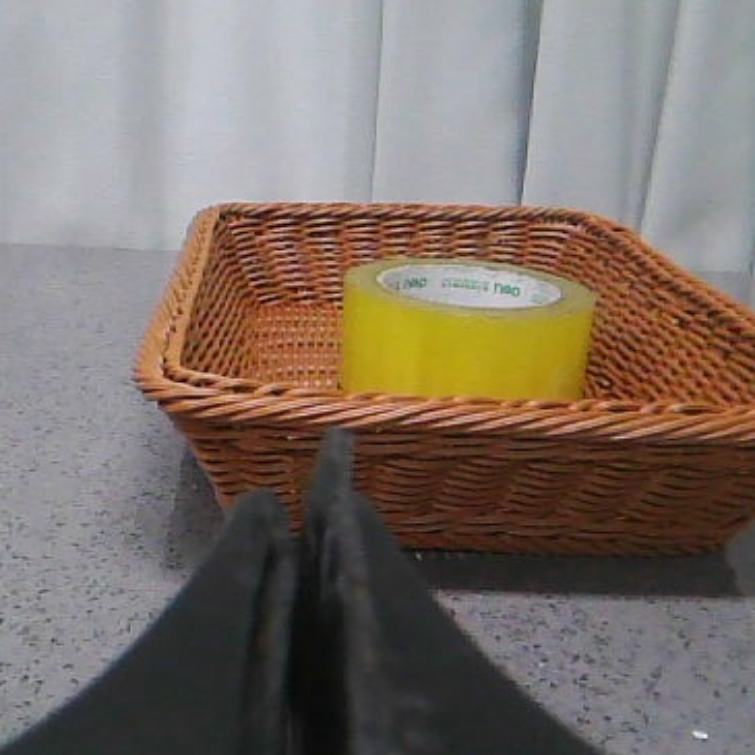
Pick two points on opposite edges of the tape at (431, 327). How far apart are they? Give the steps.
True size ≈ 10.3 cm
Opposite edges: (344, 323), (588, 334)
Size in pixels = √((588 - 344)² + (334 - 323)²) = 244 px
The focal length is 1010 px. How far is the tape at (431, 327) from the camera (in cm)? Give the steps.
Distance = focal length · true size / size in pixels = 1010 · 10.3 / 244 = 42.6 cm
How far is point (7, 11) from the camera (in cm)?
73.5
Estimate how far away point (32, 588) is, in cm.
32.2
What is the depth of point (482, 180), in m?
0.78
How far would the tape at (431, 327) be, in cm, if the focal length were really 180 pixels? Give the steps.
Distance = focal length · true size / size in pixels = 180 · 10.3 / 244 = 7.6 cm
